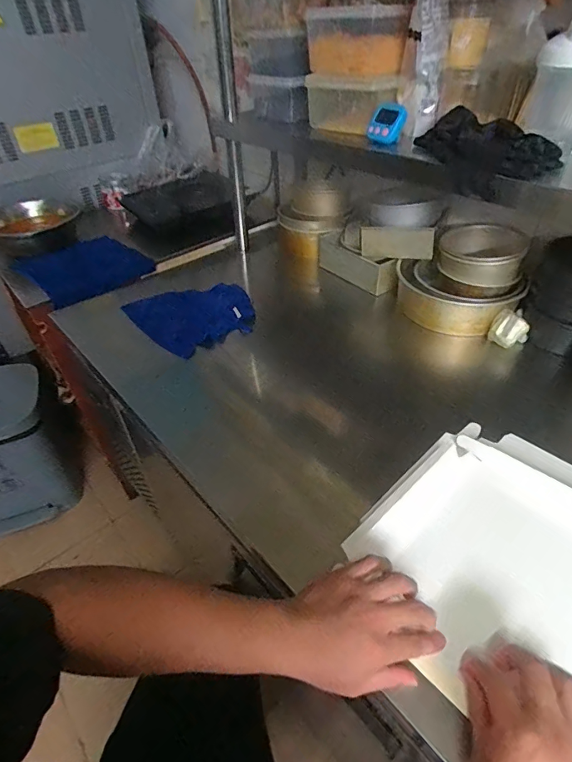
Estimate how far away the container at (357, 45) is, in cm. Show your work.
Opposite edges: (306, 38), (406, 38)
Actual span ≈ 17.6 cm
Apparent span = 406 - 306 = 100 px
Focal length ≈ 420 px
Distance = focal length · actual span / apparent span = 420 · 17.6 / 100 = 73.9 cm
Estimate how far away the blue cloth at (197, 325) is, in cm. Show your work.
Opposite edges: (135, 326), (248, 295)
Actual span ≈ 25.2 cm
Apparent span = √((248 - 135)² + (326 - 295)²) = 117 px
Distance = focal length · actual span / apparent span = 420 · 25.2 / 117 = 90.5 cm
